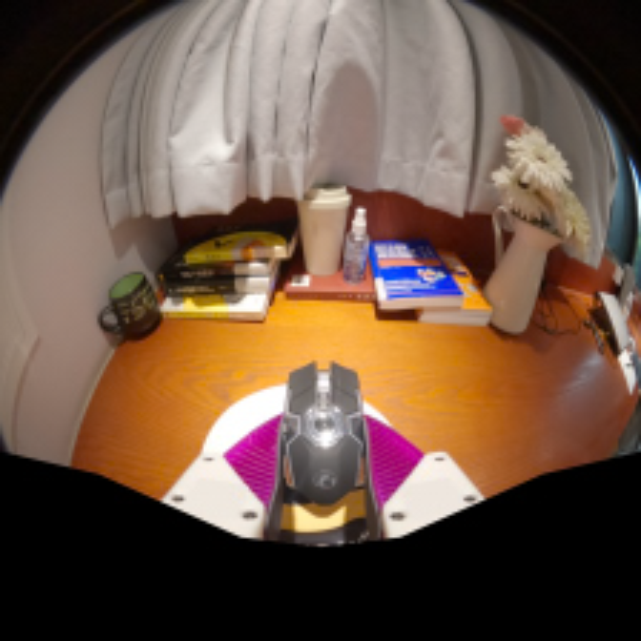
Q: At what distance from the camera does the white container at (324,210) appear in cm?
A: About 37.5 cm
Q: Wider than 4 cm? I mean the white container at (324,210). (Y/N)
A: Y
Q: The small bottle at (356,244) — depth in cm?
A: About 40.1 cm
